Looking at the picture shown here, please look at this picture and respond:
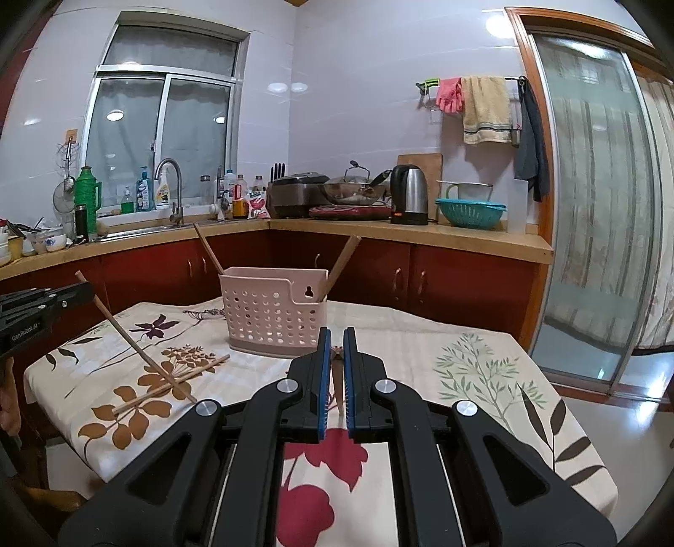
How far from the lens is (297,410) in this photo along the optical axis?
7.2cm

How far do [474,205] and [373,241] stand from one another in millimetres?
411

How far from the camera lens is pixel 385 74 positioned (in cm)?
121.1

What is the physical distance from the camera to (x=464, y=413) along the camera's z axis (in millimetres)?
62

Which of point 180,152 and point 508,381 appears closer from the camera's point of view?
point 508,381

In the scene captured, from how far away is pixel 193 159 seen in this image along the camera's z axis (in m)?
1.486

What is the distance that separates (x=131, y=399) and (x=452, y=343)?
586mm

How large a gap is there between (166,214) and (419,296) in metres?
1.421

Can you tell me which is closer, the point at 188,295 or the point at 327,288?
the point at 327,288

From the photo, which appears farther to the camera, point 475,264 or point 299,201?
point 299,201

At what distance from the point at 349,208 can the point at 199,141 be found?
1.284 m

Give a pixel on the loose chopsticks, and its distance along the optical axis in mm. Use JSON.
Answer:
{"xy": [157, 391], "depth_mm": 300}

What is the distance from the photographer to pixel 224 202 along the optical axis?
142.7 cm

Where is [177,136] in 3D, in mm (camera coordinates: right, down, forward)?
(-1098, -924, 1351)

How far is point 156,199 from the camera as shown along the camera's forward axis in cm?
123.5

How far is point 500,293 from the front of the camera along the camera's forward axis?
607 millimetres

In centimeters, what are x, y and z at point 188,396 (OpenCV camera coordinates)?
(-22.1, 18.6, 30.5)

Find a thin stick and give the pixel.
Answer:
(338, 391)

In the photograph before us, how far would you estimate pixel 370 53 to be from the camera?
1.221 metres
